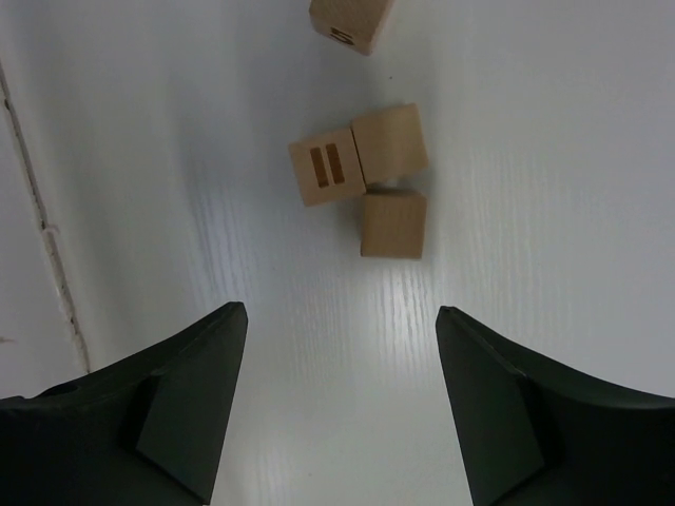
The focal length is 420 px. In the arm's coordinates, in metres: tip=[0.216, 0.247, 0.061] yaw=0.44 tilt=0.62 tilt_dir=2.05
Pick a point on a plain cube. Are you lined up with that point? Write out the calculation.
Plain cube: at (387, 136)
Going straight down, the gripper lands at: (342, 263)
Gap right in the image ≈ 0.021 m
Gap up in the image ≈ 0.065 m
Image right, in the arm's axes = (cos(yaw), sin(yaw)) = (cos(0.44), sin(0.44)) = (0.905, 0.426)
Image up, in the arm's axes = (-sin(yaw), cos(yaw)) = (-0.426, 0.905)
Move = gap right × image right + gap up × image up = 0.021 × (0.905, 0.426) + 0.065 × (-0.426, 0.905) = (-0.009, 0.068) m
New position = tip + move = (0.216, 0.247) + (-0.009, 0.068) = (0.207, 0.315) m
Length of the move = √((-0.009)² + 0.068²) = 0.069 m
Lined up (within 0.02 m)? 0.069 ≥ 0.02, so no
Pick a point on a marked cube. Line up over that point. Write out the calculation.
Marked cube: at (352, 21)
Going straight down, the gripper lands at: (342, 263)
Gap right in the image ≈ 0.006 m
Gap up in the image ≈ 0.111 m
Image right, in the arm's axes = (cos(yaw), sin(yaw)) = (cos(0.44), sin(0.44)) = (0.905, 0.426)
Image up, in the arm's axes = (-sin(yaw), cos(yaw)) = (-0.426, 0.905)
Move = gap right × image right + gap up × image up = 0.006 × (0.905, 0.426) + 0.111 × (-0.426, 0.905) = (-0.042, 0.103) m
New position = tip + move = (0.216, 0.247) + (-0.042, 0.103) = (0.174, 0.350) m
Length of the move = √((-0.042)² + 0.103²) = 0.111 m
Lined up to begin with (within 0.02 m)? 0.111 ≥ 0.02, so no
